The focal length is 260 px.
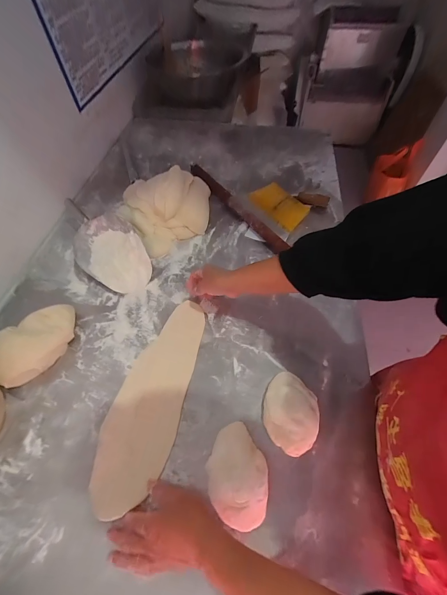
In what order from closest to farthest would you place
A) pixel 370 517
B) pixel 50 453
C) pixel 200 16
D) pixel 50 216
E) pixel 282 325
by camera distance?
pixel 370 517
pixel 50 453
pixel 282 325
pixel 50 216
pixel 200 16

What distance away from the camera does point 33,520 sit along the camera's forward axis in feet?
1.253

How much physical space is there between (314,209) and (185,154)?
0.481 metres

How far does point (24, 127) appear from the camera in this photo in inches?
33.03

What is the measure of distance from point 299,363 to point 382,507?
0.236 m

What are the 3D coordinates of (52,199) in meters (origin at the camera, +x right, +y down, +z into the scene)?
(-0.664, -0.381, 1.025)

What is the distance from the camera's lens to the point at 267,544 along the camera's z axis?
1.207 feet

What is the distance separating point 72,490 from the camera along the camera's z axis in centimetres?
40.2

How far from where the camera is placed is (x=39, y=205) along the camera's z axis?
1.019 metres

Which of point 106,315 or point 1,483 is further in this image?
point 106,315

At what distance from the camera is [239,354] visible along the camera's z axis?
1.711 ft

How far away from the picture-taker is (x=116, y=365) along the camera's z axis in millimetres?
506

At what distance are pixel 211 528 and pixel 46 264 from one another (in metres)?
0.647

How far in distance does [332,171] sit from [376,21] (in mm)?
1424

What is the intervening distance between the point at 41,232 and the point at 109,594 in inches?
44.13

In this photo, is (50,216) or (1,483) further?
(50,216)

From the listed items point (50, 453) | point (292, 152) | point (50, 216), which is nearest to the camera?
point (50, 453)

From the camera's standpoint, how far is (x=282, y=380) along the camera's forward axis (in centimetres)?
47.2

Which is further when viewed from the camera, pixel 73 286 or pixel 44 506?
pixel 73 286

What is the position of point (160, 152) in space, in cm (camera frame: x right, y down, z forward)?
(-21.7, -50.6, 91.6)

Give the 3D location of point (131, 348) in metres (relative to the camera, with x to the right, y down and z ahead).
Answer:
(-0.184, 0.102, 0.527)

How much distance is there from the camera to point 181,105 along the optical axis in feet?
3.343

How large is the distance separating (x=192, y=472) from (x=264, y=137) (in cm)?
109.5
